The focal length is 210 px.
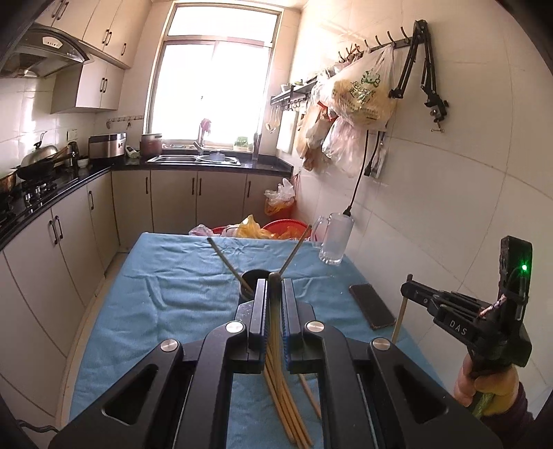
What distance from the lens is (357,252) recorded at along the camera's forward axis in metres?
0.83

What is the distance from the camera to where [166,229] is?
1566 millimetres

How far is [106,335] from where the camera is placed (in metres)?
0.27

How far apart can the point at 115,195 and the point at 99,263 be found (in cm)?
54.4

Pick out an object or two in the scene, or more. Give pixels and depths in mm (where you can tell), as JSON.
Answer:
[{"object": "chopstick", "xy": [275, 332]}, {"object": "loose chopsticks", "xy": [294, 408], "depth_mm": 245}, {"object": "window", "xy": [211, 79]}]

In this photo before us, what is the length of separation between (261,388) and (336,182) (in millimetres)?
938

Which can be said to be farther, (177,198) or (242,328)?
(177,198)

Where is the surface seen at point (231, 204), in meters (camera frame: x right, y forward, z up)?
(-0.332, 1.607, 0.199)

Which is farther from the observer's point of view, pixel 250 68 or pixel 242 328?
pixel 250 68

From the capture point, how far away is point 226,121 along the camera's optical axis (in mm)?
1872

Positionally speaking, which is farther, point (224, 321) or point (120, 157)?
point (120, 157)

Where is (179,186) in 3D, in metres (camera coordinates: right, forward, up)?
(-0.704, 1.443, 0.322)

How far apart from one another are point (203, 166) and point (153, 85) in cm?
118.2

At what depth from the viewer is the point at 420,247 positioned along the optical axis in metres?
0.53

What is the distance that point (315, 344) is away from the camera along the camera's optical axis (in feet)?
0.23

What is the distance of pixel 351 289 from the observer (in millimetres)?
551

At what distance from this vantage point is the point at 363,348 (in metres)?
0.07

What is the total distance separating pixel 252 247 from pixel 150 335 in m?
0.42
